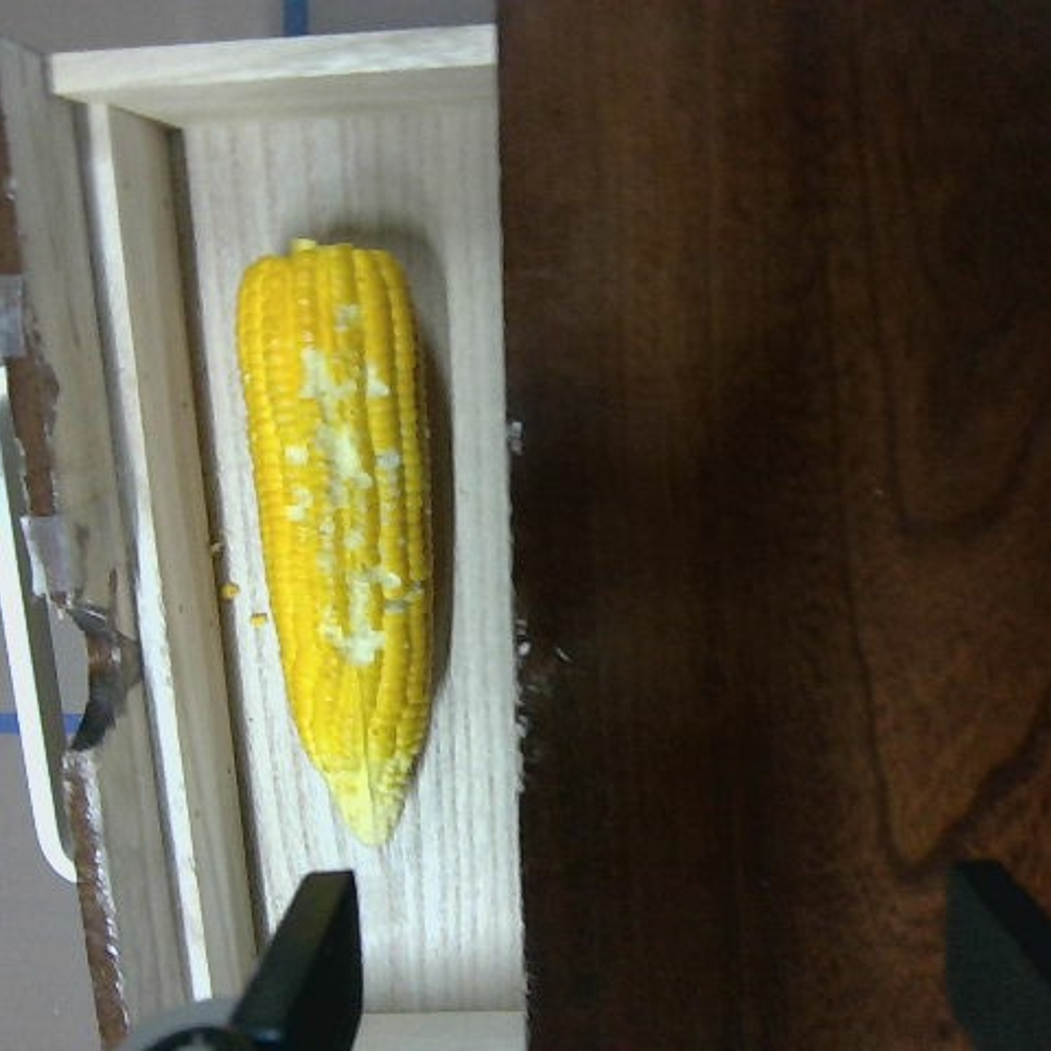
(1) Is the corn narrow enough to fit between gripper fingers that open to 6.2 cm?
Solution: yes
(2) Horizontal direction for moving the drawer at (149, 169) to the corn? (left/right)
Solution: right
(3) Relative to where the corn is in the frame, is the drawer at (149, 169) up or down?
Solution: up
